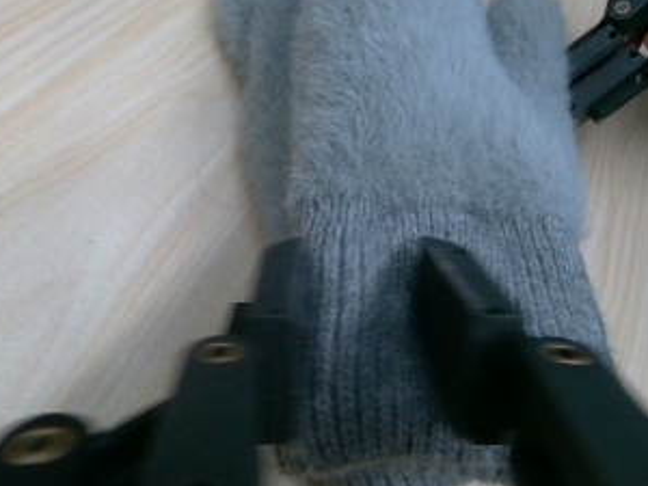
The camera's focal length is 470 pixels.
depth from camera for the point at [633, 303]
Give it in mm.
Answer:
203 millimeters
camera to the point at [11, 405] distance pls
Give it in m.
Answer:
0.117 meters
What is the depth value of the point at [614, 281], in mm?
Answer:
205 millimeters
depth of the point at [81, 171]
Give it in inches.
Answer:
5.9 inches
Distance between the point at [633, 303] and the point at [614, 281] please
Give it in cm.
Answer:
1.2 centimeters
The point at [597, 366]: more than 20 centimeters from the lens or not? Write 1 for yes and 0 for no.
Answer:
0
